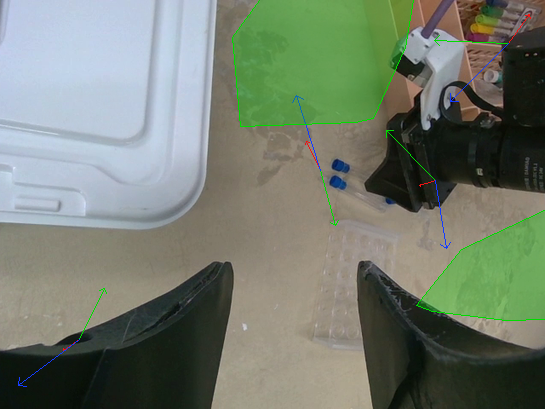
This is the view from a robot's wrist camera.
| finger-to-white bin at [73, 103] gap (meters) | 0.124 |
